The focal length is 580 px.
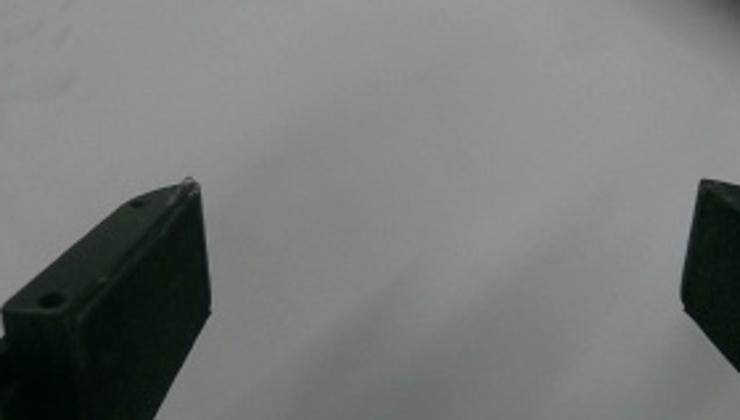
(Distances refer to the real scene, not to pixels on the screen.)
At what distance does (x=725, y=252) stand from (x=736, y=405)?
0.153ft

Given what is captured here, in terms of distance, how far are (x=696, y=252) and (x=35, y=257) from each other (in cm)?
16.6

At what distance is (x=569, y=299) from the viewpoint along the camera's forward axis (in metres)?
0.129

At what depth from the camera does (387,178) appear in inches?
6.03

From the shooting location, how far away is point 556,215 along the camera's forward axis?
0.138 meters

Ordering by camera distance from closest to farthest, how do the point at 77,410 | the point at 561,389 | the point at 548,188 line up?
the point at 77,410, the point at 561,389, the point at 548,188

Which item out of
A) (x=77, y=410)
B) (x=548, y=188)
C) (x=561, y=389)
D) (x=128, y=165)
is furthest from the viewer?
(x=128, y=165)

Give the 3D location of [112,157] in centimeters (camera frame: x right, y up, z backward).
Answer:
(-7.9, 1.6, -17.7)

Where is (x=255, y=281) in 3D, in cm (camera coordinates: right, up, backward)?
(-2.9, -1.8, -14.8)

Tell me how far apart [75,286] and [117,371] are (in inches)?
0.46

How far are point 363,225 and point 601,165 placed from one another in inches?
2.43

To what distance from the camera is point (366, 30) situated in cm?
17.9

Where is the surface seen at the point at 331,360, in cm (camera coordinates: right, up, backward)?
(-0.9, -3.5, -13.5)

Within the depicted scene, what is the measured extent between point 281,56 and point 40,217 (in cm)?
8.7

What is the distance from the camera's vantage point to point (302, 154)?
0.534ft

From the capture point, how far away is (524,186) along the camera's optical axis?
143 millimetres

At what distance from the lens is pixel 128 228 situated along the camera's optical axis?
8.0 cm

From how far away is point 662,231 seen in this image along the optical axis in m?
0.131

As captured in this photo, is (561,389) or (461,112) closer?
(561,389)

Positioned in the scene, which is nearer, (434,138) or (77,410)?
(77,410)

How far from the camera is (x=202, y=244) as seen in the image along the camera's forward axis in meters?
0.095
